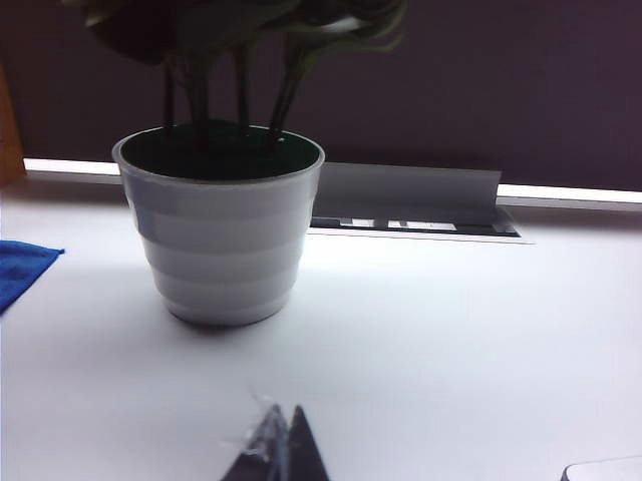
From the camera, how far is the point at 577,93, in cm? 61.2 cm.
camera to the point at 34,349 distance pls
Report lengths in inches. 13.3 in.
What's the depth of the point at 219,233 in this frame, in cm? 31.7 cm.
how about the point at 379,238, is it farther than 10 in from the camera Yes.
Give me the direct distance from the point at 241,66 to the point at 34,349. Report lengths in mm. 266 mm.
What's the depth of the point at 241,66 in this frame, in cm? 36.3 cm.
